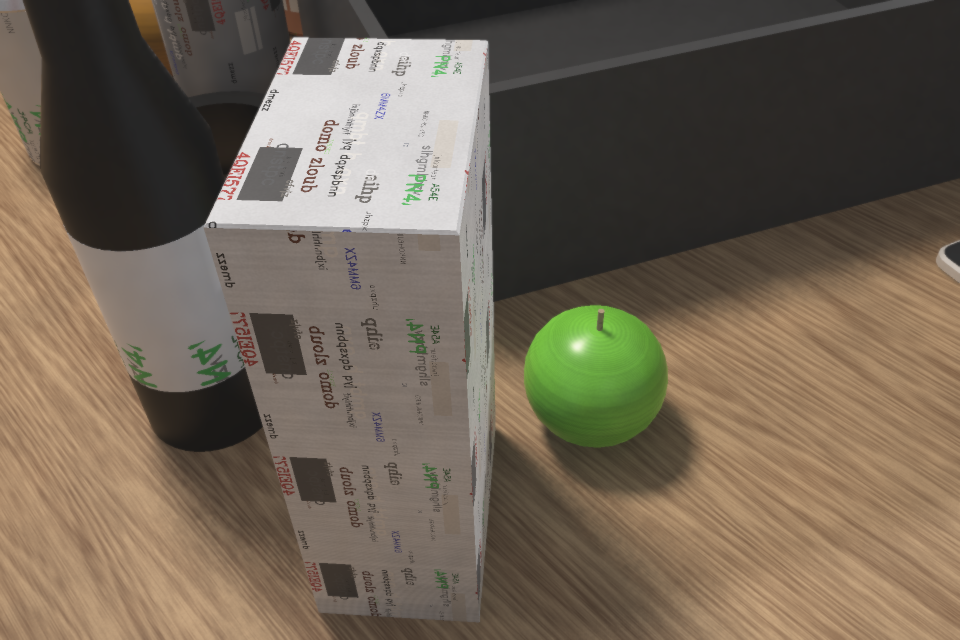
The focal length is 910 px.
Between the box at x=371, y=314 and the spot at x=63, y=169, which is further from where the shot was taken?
The spot at x=63, y=169
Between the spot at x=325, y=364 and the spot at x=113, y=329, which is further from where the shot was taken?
The spot at x=113, y=329
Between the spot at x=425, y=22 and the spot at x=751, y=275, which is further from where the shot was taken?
The spot at x=425, y=22
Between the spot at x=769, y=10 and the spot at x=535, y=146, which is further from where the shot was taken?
The spot at x=769, y=10
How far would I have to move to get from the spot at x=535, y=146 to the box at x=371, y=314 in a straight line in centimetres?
20.1 cm
